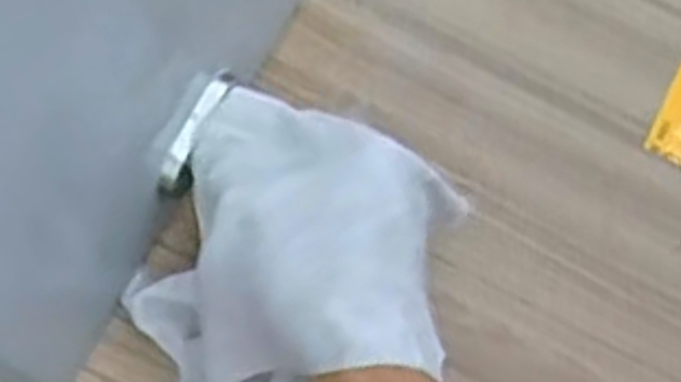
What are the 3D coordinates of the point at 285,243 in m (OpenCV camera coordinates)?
(-0.021, 0.020, 0.488)

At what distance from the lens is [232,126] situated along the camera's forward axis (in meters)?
0.542

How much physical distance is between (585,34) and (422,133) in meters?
0.095

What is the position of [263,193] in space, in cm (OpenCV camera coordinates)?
(-3.0, 0.1, 50.6)

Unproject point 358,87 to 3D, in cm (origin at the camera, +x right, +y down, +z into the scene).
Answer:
(0.9, -5.0, 62.0)

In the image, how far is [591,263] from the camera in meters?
0.590

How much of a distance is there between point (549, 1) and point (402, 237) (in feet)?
0.608

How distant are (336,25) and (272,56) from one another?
0.036 metres

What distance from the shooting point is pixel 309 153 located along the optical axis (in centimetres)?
52.1

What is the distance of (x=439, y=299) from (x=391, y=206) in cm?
9.0

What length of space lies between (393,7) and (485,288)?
0.486 ft

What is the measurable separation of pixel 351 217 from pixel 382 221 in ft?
0.044

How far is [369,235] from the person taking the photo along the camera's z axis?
0.487 metres

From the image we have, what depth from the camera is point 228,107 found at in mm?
553

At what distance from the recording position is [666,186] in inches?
23.58

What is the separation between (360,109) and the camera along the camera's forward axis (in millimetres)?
618

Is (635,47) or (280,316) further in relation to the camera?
(635,47)

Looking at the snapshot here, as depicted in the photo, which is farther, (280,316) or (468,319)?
(468,319)

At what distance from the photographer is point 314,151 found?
20.56 inches

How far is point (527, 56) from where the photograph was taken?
62.0cm

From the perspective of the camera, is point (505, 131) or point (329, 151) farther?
point (505, 131)
